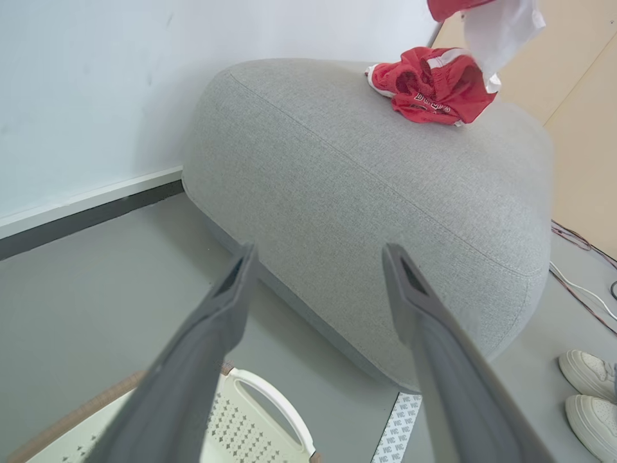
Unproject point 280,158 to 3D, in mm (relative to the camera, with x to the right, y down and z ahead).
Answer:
(-37, -97, 421)

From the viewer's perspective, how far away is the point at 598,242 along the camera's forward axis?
1.211m

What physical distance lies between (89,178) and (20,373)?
30.1 centimetres

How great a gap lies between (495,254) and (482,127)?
1.058 feet

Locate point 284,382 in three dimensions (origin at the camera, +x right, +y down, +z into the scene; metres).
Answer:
(-0.038, 0.237, 0.480)

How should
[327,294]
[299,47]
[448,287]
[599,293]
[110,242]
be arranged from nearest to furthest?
[448,287]
[327,294]
[110,242]
[299,47]
[599,293]

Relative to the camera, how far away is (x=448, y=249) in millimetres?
352

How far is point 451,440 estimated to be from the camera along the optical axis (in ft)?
0.198

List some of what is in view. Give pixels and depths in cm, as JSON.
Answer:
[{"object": "seat", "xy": [355, 180], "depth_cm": 38.7}]

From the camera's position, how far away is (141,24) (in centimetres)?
44.7

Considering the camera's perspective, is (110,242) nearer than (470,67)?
No

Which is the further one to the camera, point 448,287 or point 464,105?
point 464,105

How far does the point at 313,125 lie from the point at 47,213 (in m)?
0.435

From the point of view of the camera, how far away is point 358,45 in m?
0.910

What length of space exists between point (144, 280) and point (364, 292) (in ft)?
1.211

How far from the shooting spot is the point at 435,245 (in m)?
0.355

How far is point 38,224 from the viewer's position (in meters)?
0.485

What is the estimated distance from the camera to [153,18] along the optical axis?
17.89 inches
